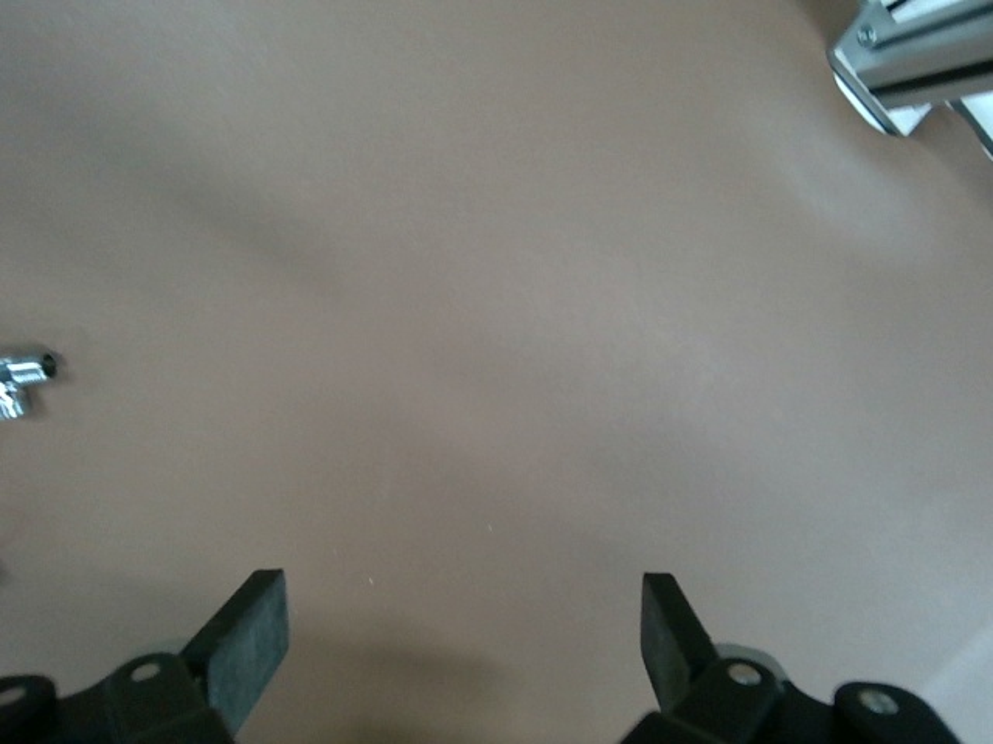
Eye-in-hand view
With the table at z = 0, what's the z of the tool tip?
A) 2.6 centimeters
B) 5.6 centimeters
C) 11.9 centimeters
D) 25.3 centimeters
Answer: D)
